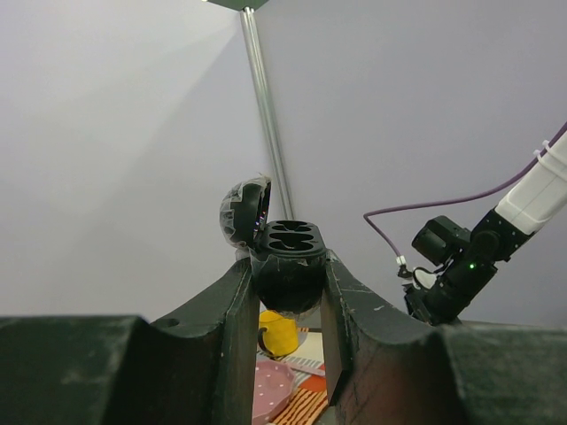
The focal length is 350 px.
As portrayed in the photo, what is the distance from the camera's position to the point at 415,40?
0.763 metres

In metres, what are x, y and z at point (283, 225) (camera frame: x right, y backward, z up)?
(-0.002, -0.151, -0.005)

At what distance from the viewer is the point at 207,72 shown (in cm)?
93.4

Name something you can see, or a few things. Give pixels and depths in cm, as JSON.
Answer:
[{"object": "open case", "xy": [287, 252], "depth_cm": 12.0}]

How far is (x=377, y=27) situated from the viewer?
0.810 meters

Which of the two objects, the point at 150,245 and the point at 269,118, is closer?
the point at 150,245

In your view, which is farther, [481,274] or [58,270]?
[58,270]

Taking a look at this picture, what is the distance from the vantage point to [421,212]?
83.3cm

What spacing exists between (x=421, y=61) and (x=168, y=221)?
0.678 meters

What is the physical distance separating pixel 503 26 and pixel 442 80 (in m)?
0.137

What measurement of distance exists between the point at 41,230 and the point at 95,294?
15.4cm

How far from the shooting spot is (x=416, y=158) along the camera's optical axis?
815 mm

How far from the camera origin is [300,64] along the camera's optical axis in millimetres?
974

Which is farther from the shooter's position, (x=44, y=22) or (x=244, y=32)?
(x=244, y=32)

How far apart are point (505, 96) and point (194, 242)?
747 millimetres

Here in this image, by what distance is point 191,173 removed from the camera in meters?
0.867

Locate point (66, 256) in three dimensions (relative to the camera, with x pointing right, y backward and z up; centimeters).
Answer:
(-41.5, -64.1, -8.1)

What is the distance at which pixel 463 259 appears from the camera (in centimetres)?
50.0
